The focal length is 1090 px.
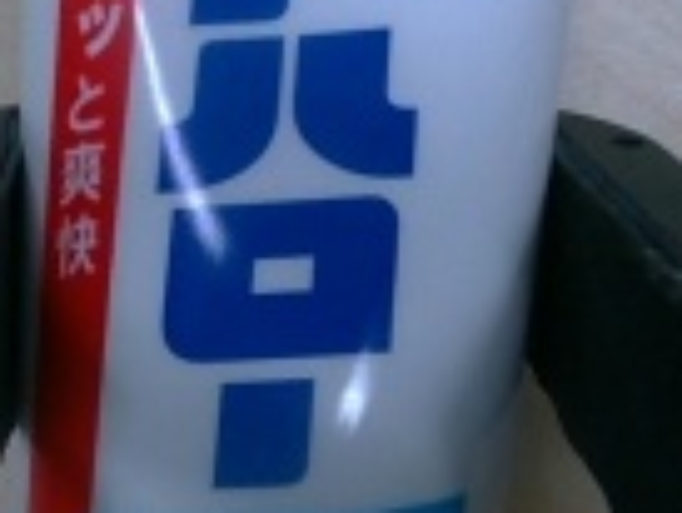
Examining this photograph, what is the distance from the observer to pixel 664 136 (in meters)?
0.11

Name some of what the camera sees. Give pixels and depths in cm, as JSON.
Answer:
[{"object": "tube", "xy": [321, 27], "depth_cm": 7.3}]

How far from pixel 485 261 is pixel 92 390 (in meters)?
0.03

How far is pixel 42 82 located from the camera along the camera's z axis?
0.07 m

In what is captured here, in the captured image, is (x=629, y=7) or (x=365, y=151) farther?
(x=629, y=7)

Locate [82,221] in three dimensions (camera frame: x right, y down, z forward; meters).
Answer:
(-0.018, -0.002, 0.073)

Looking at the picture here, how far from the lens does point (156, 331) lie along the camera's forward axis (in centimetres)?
7.2

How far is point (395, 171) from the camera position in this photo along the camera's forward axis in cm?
7.4

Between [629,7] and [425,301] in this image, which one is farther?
[629,7]

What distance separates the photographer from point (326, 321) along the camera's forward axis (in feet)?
0.24

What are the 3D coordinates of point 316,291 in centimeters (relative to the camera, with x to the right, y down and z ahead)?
(-0.2, 0.2, 7.3)

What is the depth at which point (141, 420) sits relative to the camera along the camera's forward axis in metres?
0.07

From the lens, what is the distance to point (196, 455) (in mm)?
72

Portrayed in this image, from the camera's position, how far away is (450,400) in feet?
0.25
